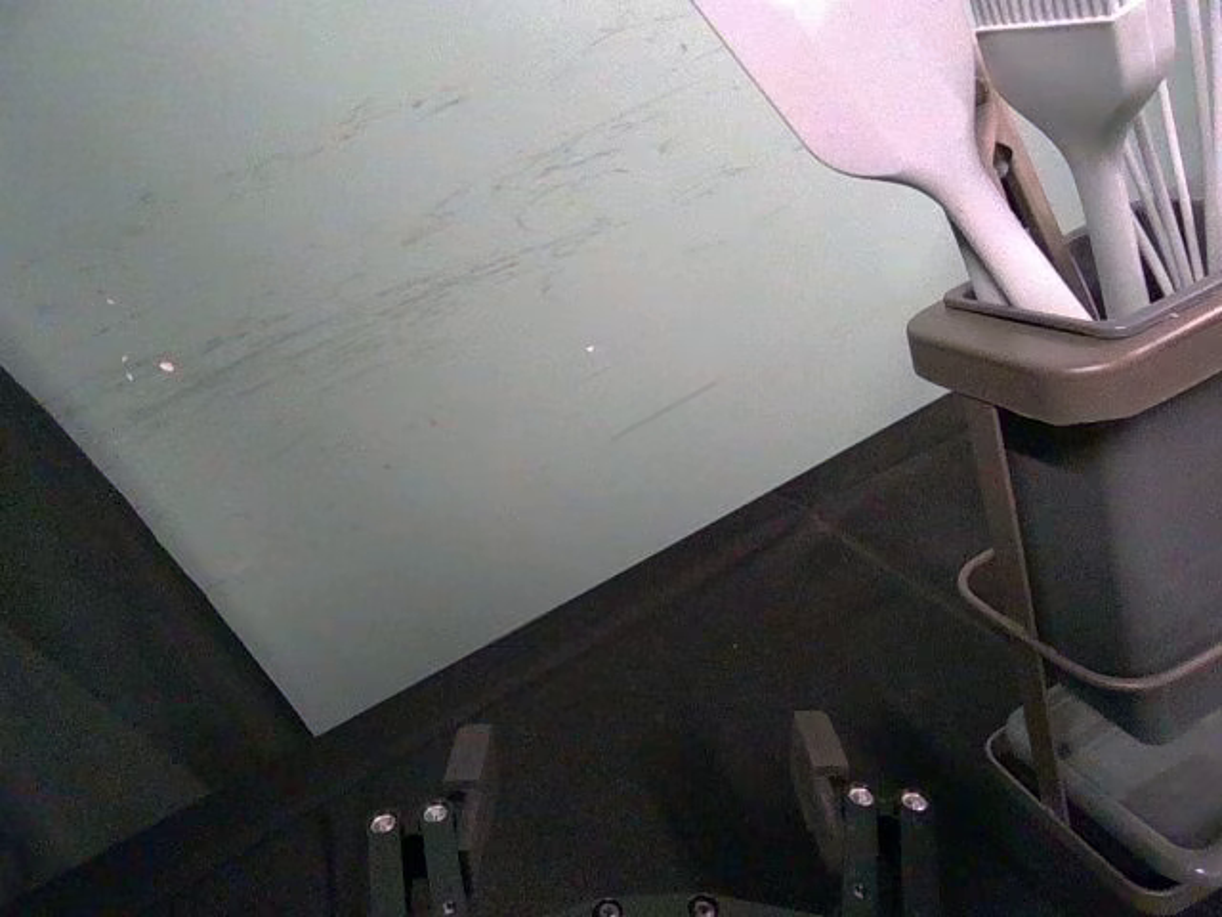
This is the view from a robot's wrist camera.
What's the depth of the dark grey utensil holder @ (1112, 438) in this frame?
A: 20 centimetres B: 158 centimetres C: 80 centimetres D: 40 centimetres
A
